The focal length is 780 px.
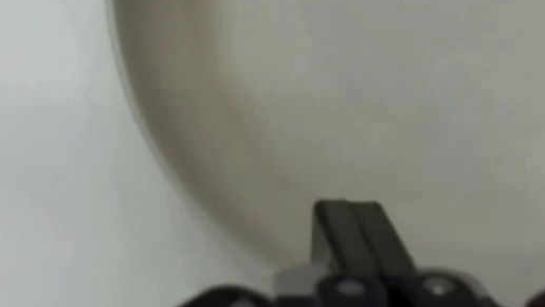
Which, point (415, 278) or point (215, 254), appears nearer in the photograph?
point (415, 278)

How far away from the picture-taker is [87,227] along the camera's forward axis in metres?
0.302

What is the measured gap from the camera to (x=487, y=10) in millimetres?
258

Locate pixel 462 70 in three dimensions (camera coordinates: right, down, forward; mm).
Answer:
(62, -27, 261)

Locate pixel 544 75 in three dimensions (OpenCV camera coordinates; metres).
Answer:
(0.087, -0.025, 0.258)

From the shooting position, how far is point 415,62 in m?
0.261

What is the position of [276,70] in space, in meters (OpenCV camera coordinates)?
(0.001, -0.028, 0.260)

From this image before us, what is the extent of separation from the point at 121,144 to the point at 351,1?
10.3 centimetres

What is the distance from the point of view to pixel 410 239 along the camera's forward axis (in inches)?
10.38

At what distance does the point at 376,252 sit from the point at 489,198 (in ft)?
0.425

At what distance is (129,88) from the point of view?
0.224 meters

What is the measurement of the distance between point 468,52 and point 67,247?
167mm

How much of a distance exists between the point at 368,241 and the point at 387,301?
2.2cm

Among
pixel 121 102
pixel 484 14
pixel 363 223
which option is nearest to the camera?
pixel 363 223

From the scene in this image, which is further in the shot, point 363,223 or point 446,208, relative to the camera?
point 446,208

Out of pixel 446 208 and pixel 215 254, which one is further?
pixel 215 254

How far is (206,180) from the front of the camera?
237 millimetres

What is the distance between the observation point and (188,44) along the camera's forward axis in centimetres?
24.7

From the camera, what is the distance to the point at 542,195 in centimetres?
26.0

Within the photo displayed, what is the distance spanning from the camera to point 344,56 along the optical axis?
0.857ft

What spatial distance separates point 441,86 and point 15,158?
0.165 metres

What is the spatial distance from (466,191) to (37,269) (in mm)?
168

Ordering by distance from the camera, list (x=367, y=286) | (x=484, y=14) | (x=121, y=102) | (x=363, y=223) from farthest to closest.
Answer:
(x=121, y=102) → (x=484, y=14) → (x=363, y=223) → (x=367, y=286)
